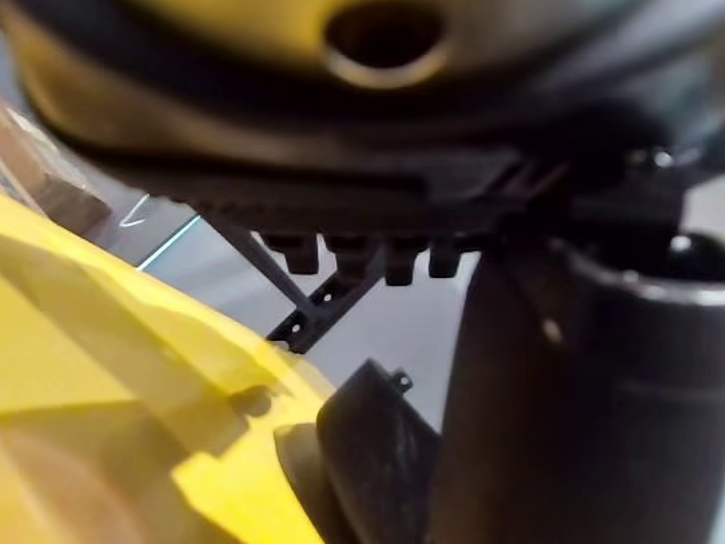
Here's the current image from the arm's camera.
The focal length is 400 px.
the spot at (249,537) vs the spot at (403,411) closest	the spot at (249,537)
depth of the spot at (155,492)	7 centimeters
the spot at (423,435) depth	11 centimeters
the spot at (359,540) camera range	9 centimeters
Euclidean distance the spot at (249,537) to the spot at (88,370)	5 centimeters
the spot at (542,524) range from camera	5 centimeters
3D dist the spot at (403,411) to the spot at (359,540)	3 centimeters
